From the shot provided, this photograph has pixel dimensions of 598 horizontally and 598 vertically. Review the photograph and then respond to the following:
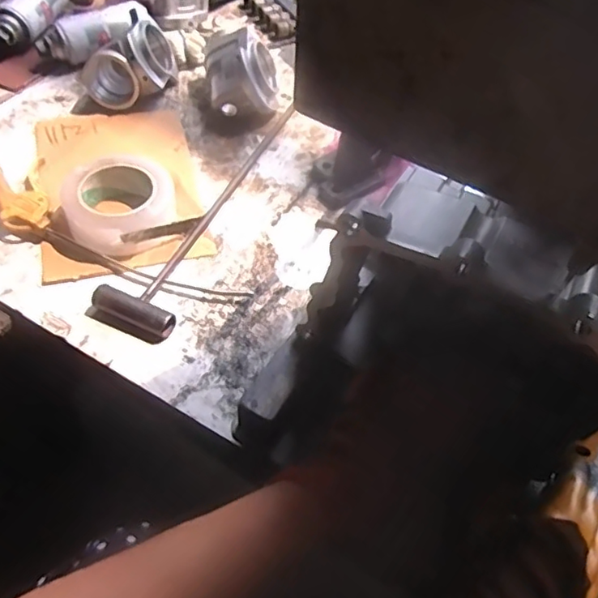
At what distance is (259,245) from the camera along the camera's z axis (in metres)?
0.666

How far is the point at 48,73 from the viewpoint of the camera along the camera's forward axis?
83.8 cm

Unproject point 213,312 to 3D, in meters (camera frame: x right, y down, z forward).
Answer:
(-0.089, 0.014, 0.606)

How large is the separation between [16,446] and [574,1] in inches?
35.74

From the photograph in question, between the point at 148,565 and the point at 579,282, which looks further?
the point at 579,282

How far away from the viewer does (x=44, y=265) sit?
2.070ft

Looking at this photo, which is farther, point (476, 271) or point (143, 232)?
point (143, 232)

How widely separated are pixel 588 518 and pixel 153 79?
71.0 centimetres

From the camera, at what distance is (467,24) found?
0.200m

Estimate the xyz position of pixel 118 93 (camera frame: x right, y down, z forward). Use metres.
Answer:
(-0.257, -0.293, 0.827)

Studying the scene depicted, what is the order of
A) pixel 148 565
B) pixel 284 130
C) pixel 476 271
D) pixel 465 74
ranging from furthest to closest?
pixel 284 130 → pixel 476 271 → pixel 148 565 → pixel 465 74

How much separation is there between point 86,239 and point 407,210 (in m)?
0.385

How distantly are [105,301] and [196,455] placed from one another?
0.488 m

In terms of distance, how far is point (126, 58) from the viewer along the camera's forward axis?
29.86 inches

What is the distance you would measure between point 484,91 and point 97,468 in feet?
2.885

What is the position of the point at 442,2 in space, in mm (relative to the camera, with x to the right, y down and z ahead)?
(49, -102, 199)

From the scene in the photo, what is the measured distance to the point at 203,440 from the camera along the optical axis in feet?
3.329

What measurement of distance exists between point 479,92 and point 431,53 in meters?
0.023

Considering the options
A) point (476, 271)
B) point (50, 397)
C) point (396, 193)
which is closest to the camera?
point (476, 271)

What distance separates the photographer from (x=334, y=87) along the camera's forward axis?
25.3cm

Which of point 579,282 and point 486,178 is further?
point 579,282

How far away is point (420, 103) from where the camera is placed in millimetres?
233

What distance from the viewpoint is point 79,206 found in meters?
0.622
